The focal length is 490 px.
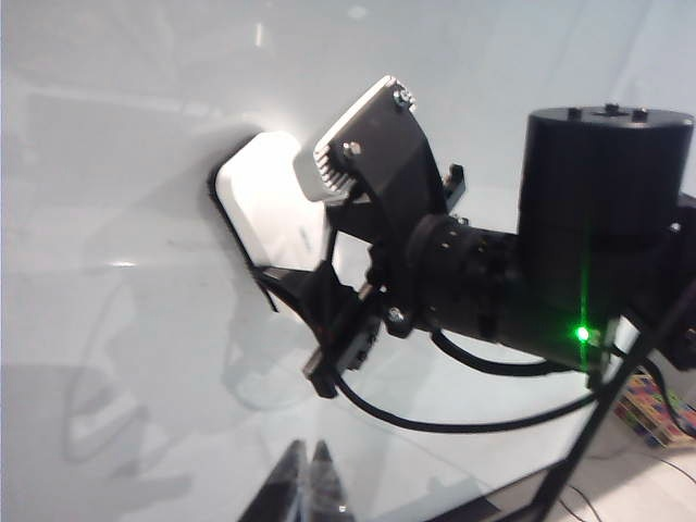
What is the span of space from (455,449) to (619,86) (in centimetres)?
47.2

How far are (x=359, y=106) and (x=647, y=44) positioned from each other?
15.48 inches

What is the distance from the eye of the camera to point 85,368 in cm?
32.2

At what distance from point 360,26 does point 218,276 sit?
0.625 ft

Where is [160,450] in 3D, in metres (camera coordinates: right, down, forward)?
(-0.155, 0.148, 0.390)

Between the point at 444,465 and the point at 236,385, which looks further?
the point at 444,465

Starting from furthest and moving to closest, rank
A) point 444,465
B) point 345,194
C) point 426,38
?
point 444,465
point 426,38
point 345,194

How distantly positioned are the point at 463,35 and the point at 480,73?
0.115 ft

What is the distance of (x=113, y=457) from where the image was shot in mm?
369

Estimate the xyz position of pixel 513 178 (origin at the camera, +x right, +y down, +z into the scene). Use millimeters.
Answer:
(147, -78, 464)

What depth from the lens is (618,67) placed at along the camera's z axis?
1.535ft

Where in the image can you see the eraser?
(262, 200)

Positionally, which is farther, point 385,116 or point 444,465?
point 444,465

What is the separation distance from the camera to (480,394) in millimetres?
635

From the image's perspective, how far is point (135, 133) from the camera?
273 mm

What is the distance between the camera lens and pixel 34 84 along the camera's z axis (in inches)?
9.37

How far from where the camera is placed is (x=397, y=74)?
34.6 cm

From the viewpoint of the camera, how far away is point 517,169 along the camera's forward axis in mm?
459
